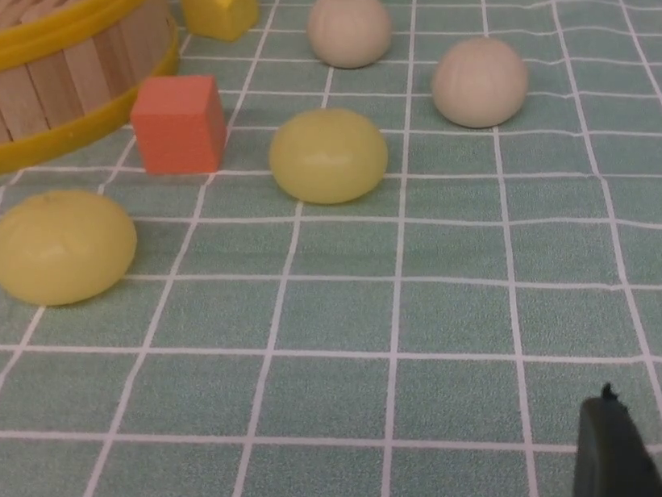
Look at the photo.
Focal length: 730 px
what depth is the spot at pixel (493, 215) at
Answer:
about 336 mm
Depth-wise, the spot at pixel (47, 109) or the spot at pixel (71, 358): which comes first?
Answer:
the spot at pixel (71, 358)
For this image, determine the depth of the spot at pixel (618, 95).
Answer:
about 405 mm
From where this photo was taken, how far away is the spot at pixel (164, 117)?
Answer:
about 356 mm
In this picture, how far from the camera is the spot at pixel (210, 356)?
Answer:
about 287 mm
